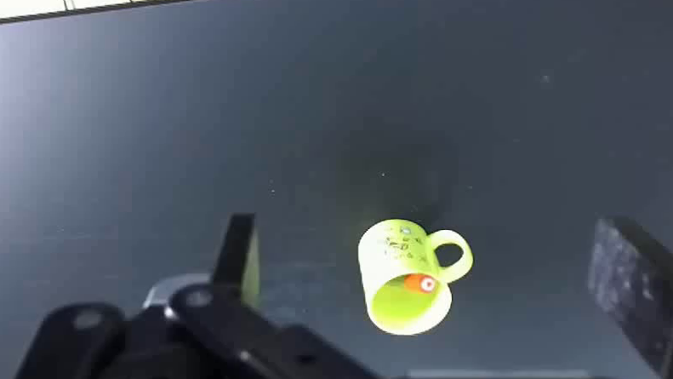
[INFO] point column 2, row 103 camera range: 60.6 cm.
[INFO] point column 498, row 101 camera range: 64.9 cm.
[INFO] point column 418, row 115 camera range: 64.9 cm.
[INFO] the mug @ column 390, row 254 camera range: 65.9 cm.
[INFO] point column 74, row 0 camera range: 129.1 cm.
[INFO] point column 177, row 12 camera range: 57.5 cm.
